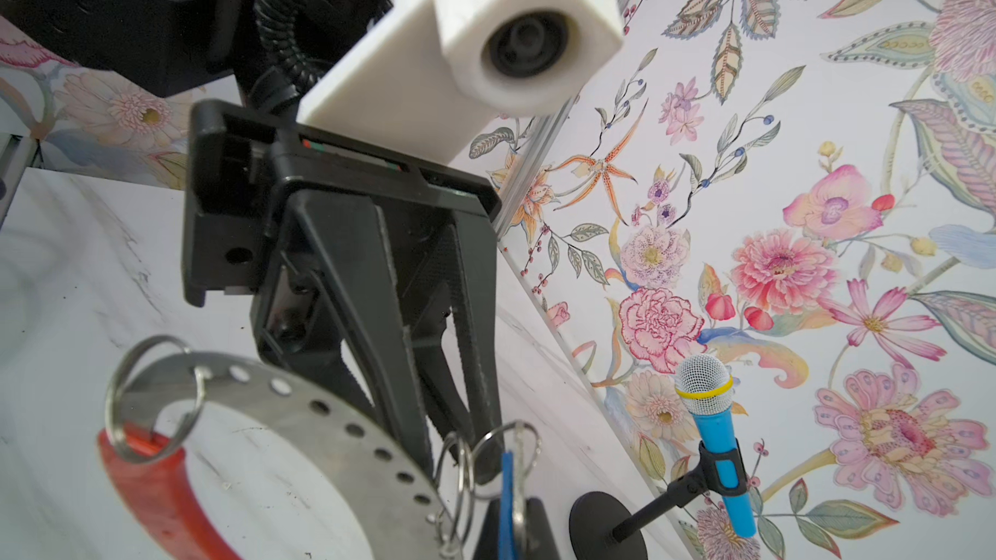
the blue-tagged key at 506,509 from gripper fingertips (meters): 0.019
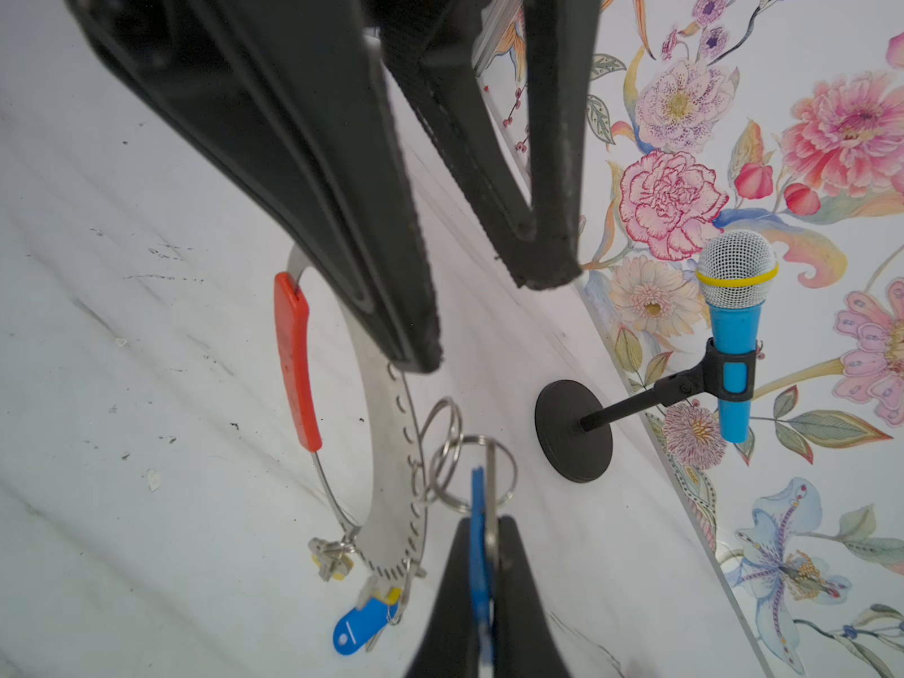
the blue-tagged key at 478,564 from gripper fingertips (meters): 0.020
